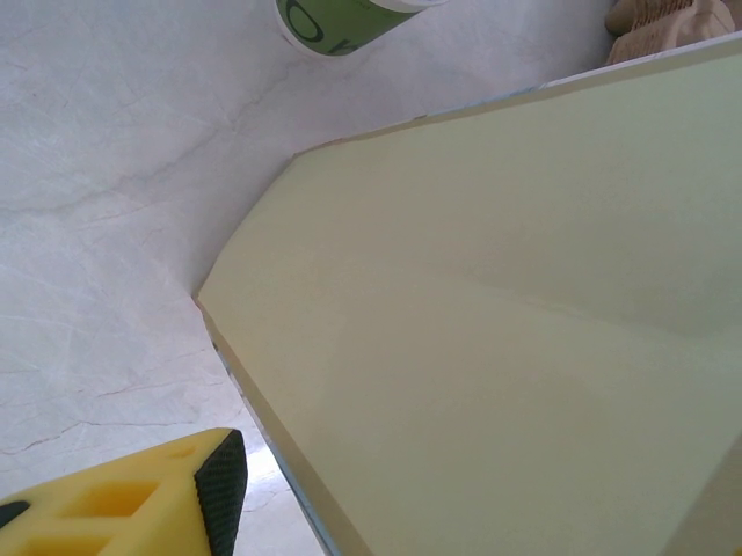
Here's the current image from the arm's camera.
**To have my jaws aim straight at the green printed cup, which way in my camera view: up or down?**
up

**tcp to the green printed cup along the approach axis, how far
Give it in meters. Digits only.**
0.219

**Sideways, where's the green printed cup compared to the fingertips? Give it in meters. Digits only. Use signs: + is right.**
-0.021

